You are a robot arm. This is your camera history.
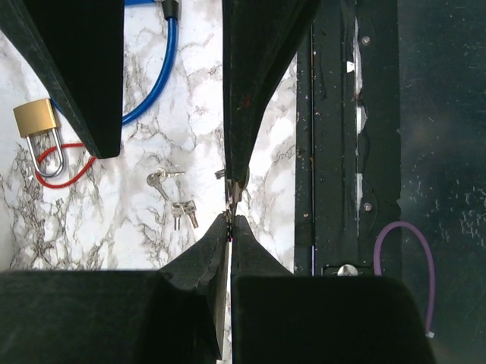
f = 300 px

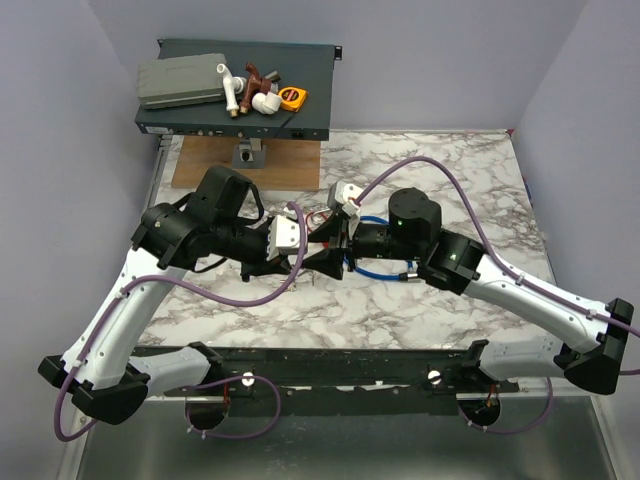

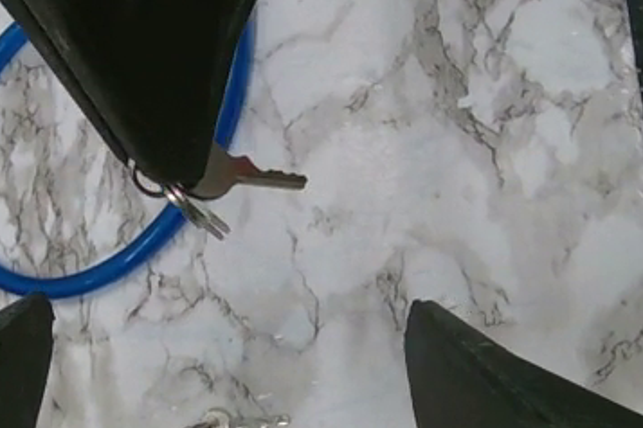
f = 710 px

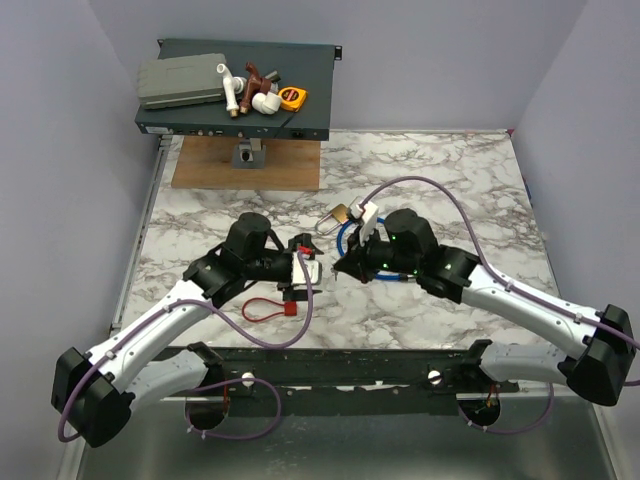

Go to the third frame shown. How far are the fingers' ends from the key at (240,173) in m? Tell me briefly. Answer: The separation between the fingertips and the key at (240,173) measures 0.032 metres.
